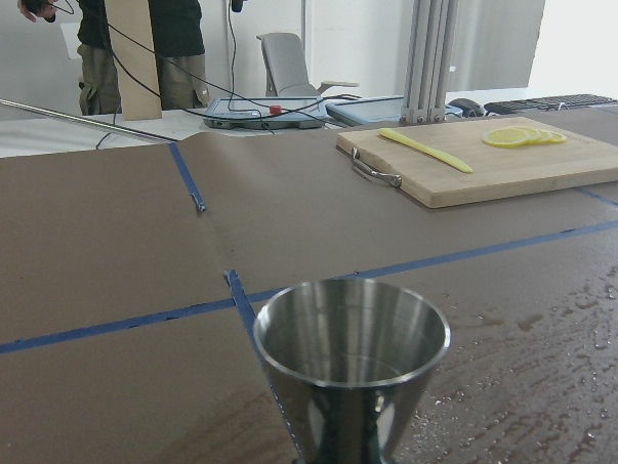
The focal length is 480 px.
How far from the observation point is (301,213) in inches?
18.09

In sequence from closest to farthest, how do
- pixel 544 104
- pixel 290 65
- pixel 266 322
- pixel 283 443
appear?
pixel 266 322 → pixel 283 443 → pixel 544 104 → pixel 290 65

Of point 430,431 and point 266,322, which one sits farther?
point 430,431

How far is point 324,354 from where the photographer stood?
0.18 m

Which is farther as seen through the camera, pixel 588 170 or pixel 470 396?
pixel 588 170

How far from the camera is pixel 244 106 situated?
47.72 inches

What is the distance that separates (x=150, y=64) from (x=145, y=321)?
0.99 meters

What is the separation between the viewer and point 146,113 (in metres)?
1.19

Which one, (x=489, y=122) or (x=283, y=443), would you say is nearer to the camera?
(x=283, y=443)

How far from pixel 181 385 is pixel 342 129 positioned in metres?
0.55

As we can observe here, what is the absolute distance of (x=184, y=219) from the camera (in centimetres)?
44.5

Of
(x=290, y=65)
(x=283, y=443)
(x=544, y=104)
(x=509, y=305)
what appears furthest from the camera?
(x=290, y=65)

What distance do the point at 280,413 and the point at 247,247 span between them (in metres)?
0.18

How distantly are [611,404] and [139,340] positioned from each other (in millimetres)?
266

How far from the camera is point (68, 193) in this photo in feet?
1.64

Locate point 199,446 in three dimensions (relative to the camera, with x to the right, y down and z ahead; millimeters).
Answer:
(-51, 101, 224)

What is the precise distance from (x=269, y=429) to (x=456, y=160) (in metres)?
0.41

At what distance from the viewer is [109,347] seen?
0.28 meters

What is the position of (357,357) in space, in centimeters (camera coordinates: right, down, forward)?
(1.9, 4.9, 18.5)

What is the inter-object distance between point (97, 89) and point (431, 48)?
1.18 metres

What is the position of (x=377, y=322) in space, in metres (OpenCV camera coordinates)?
(0.027, 0.035, 0.186)

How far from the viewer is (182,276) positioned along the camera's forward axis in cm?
35.7

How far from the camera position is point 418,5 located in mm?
686
